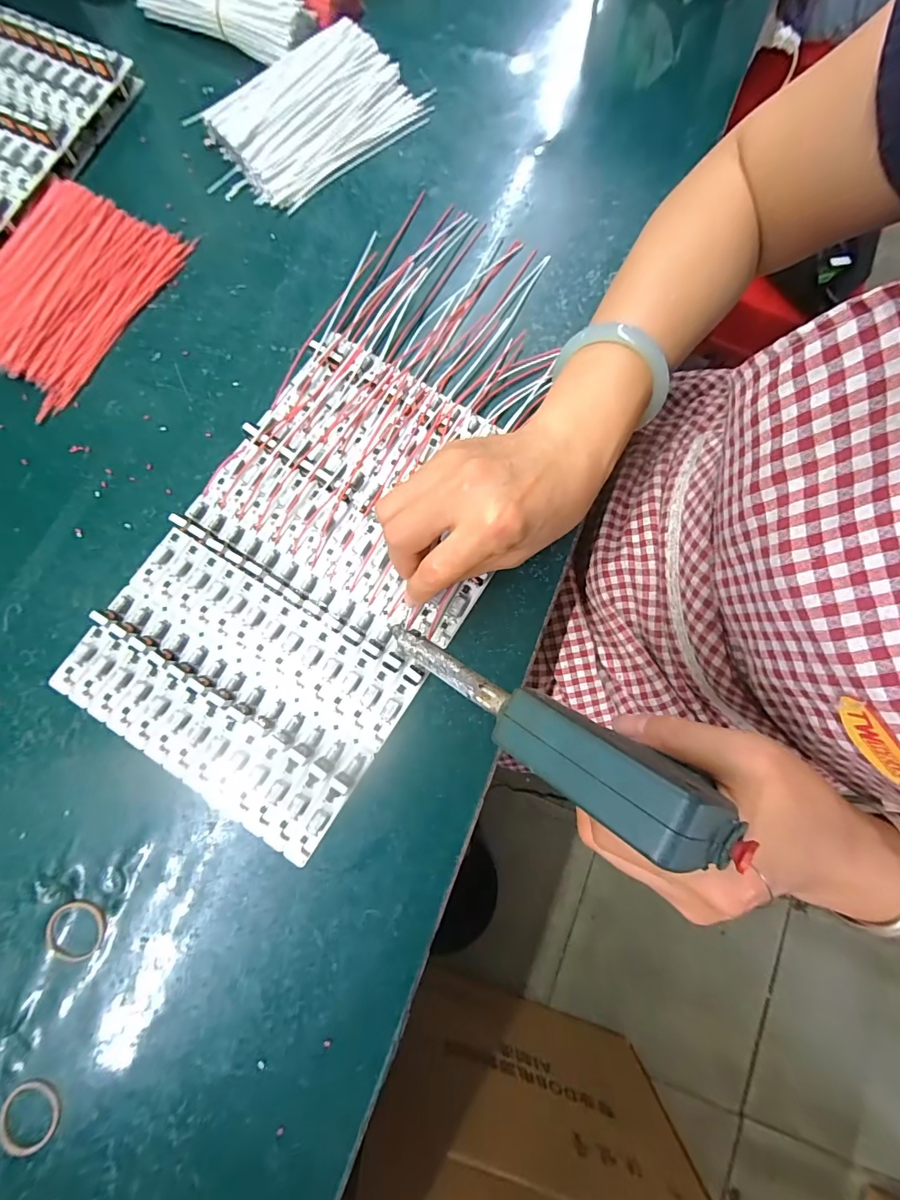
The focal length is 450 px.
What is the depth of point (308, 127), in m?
0.337
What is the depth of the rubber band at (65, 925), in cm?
25.3
